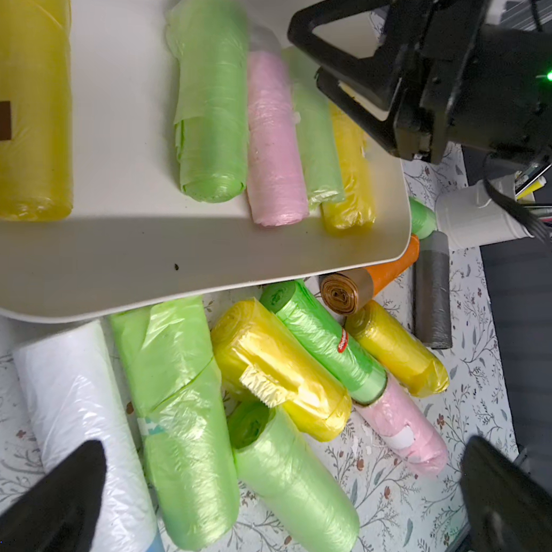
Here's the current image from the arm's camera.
> Is the grey roll at (431, 299) less than 9 inches from the gripper's fingertips? (Y/N)
N
